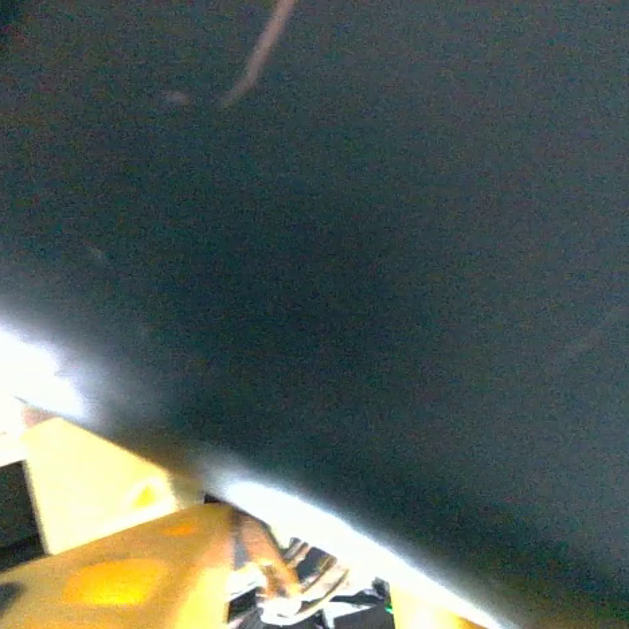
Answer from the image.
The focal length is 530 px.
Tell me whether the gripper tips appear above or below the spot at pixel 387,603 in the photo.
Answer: The gripper tips appear above the spot at pixel 387,603 in the photo.
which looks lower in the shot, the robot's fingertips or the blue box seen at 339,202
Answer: The robot's fingertips are lower in the shot.
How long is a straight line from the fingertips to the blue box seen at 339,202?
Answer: Something like 2.3 in.
